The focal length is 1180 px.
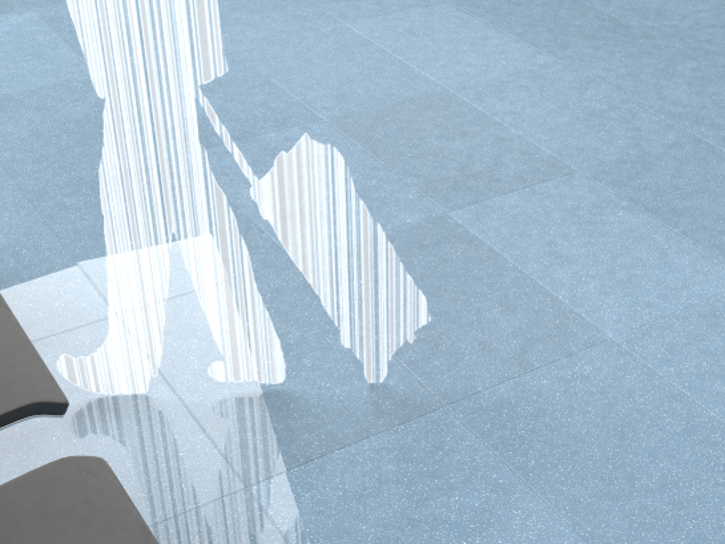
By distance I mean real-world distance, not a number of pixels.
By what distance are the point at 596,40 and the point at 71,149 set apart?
2031mm

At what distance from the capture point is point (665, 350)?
2817 mm

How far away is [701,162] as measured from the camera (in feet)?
12.0

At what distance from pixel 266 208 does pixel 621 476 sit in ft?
3.06

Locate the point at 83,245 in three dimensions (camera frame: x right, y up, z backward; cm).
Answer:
(-76, 7, -329)

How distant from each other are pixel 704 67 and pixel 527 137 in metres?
0.94

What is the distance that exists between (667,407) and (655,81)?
1.89 metres

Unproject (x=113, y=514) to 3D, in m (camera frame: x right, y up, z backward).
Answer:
(-0.38, -0.37, -1.82)

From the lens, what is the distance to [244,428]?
261 centimetres

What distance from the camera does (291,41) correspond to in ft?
14.9

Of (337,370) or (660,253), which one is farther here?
(660,253)

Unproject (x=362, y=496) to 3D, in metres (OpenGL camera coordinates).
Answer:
(0.00, -0.46, -2.42)

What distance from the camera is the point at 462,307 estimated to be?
2.99 meters

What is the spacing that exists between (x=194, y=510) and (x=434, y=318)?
837mm

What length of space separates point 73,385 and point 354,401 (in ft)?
2.12

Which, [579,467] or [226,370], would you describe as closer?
[579,467]

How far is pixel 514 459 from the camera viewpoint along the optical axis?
2500mm

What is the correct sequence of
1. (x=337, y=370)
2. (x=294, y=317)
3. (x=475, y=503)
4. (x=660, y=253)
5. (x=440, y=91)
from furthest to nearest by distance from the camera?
1. (x=440, y=91)
2. (x=660, y=253)
3. (x=294, y=317)
4. (x=337, y=370)
5. (x=475, y=503)

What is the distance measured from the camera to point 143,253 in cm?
253

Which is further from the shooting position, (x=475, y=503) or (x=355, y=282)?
(x=355, y=282)

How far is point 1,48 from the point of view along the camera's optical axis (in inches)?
177

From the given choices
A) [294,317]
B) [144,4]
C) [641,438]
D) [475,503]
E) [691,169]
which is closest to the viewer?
[144,4]

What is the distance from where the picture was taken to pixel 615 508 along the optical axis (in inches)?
93.2
